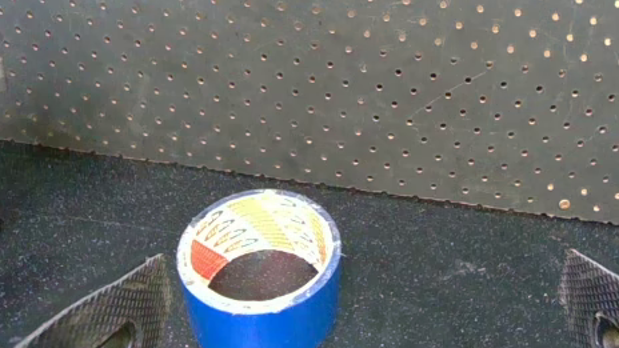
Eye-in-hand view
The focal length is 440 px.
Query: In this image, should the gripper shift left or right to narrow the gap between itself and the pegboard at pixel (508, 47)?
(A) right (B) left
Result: A
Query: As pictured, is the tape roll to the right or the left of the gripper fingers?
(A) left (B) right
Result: A
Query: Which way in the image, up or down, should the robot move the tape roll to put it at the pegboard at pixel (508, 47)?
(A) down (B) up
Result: B
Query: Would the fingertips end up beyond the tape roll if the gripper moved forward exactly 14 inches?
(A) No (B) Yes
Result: B
